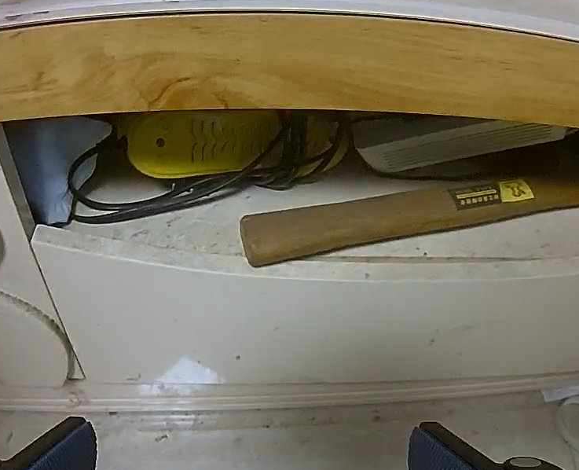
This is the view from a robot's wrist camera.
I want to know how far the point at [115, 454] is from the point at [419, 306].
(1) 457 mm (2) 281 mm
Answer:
(2) 281 mm
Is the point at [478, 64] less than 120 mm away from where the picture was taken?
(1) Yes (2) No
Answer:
(2) No
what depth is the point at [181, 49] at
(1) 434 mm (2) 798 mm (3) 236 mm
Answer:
(3) 236 mm
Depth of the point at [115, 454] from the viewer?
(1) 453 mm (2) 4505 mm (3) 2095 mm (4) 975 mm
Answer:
(1) 453 mm
